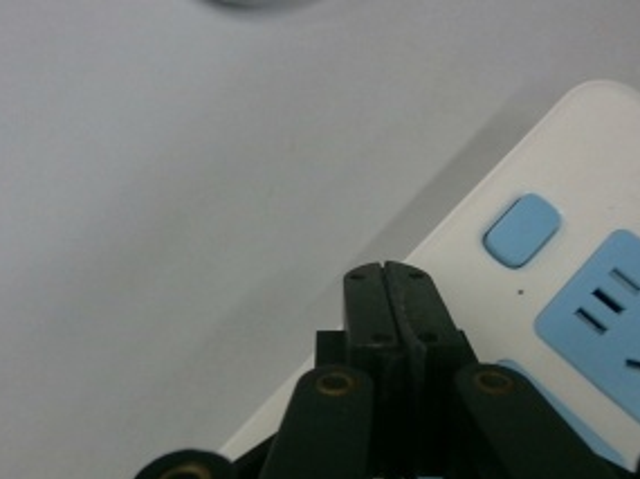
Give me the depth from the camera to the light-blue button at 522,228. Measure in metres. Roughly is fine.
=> About 0.12m
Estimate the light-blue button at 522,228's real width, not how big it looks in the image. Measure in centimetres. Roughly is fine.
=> About 1cm
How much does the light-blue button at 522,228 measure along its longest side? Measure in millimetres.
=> About 19mm
